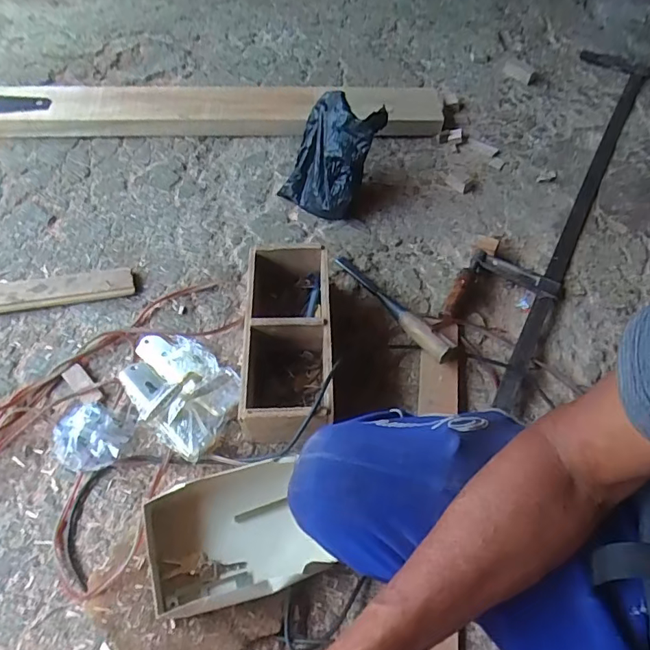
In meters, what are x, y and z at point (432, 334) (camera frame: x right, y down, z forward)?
(0.167, 0.015, 0.765)

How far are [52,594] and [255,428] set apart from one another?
32.0cm

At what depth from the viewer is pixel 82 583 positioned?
0.621 meters

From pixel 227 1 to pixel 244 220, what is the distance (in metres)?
0.808

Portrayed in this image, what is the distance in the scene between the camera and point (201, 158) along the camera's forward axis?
1043mm

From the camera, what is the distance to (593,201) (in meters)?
1.028

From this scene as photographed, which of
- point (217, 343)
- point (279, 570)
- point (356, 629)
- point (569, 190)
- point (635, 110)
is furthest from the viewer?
point (635, 110)

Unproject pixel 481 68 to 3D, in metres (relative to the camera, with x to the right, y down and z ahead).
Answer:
(0.402, -0.657, 1.260)

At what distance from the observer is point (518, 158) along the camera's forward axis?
110.2 cm

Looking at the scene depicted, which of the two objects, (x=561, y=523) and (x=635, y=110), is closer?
(x=561, y=523)

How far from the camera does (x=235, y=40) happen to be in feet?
4.079

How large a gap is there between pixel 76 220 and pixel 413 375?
0.691m

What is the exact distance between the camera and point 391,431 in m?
0.458

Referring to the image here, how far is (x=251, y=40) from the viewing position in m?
1.262

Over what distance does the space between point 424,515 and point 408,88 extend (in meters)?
1.036

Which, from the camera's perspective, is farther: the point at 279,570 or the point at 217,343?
the point at 217,343

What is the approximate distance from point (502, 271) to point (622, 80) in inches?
31.05

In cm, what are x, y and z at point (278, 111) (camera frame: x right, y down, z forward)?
(-10.2, -46.2, 106.3)

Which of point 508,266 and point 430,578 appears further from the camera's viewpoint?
point 508,266

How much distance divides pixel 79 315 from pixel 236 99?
0.559 meters

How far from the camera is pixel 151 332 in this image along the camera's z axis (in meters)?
0.799

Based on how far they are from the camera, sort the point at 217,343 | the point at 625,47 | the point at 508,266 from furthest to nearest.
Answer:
the point at 625,47, the point at 508,266, the point at 217,343

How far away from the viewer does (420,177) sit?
3.474ft
